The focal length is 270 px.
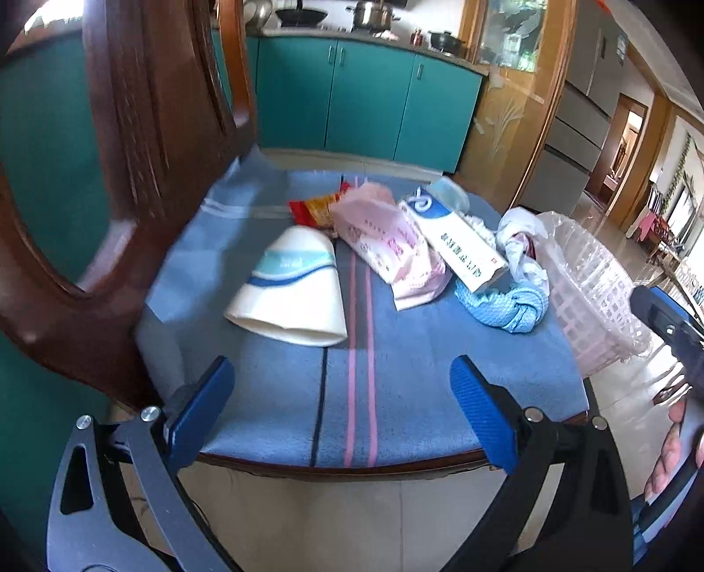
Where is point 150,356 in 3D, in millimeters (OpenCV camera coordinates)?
(-117, 44, 131)

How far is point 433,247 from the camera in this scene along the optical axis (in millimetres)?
240

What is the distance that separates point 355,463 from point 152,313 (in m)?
0.162

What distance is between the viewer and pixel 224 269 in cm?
24.3

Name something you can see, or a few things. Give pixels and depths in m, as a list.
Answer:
- blue cloth (273, 396): 0.167 m
- knotted blue rag (506, 306): 0.212 m
- flattened paper cup (293, 291): 0.199 m
- pink wrapper (390, 244): 0.254 m
- red snack wrapper (315, 209): 0.289 m
- white plastic bag (522, 240): 0.256 m

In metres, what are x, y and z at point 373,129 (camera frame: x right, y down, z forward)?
(0.187, -0.882, 1.359)

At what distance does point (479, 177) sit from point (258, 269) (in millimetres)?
1467

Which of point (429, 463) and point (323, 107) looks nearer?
point (429, 463)

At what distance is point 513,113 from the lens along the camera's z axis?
35.43 inches

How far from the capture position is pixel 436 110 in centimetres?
124.2

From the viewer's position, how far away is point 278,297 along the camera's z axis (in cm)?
19.8

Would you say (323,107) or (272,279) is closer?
(272,279)

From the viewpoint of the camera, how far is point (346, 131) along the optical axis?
1.369m

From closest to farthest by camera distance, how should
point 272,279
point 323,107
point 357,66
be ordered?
point 272,279, point 357,66, point 323,107

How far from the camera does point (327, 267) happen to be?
0.670 feet

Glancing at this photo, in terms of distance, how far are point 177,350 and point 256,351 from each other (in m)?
0.061

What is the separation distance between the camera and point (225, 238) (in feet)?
0.901

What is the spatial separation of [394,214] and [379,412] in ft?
0.559
